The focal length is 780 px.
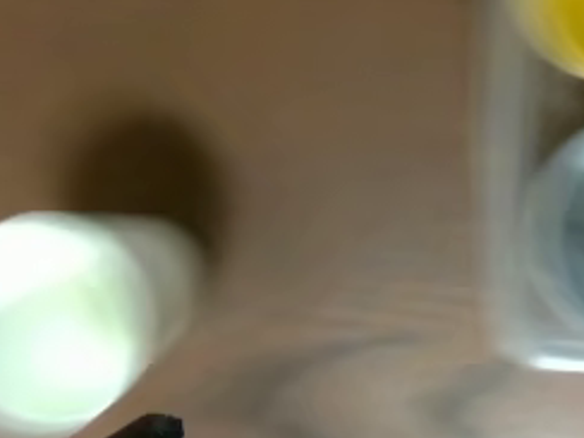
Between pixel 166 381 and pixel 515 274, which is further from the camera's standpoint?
pixel 166 381

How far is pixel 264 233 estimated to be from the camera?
0.364m

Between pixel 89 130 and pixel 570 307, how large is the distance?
0.233m

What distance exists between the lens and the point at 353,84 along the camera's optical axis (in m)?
0.347

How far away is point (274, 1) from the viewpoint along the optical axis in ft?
1.158

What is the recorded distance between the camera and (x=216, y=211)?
0.369 metres

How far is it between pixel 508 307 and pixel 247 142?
13.9 centimetres

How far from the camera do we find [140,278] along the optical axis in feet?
0.970

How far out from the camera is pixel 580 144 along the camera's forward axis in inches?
12.55

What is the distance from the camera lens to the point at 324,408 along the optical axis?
36.4cm

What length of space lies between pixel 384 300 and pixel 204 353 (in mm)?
87

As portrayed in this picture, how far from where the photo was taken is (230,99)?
0.363 m

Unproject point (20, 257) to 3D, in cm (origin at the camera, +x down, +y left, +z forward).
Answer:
(1.3, 9.5, 30.6)

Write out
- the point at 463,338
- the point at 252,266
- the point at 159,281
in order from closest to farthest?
the point at 159,281, the point at 463,338, the point at 252,266

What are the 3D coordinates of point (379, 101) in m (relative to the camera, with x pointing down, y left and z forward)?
(-0.052, -0.039, 0.344)

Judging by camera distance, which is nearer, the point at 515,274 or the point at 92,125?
the point at 515,274

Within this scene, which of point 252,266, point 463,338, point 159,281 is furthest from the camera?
point 252,266

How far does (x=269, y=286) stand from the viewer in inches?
14.39

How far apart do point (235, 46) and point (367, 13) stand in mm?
62

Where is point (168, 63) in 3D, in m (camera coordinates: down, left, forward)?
(-0.071, 0.054, 0.369)

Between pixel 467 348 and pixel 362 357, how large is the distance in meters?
0.048

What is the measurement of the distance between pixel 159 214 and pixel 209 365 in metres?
0.073
